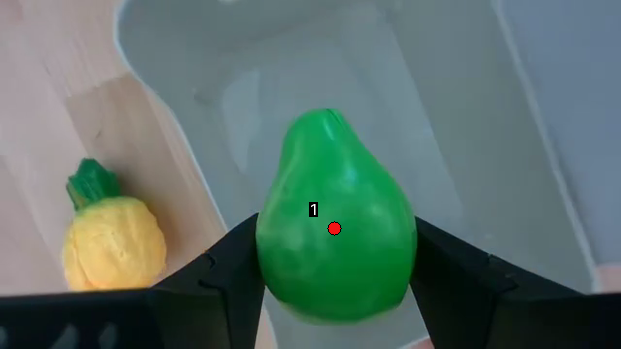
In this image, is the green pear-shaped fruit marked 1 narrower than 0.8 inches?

Nope

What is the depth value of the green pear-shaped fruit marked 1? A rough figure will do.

3 inches

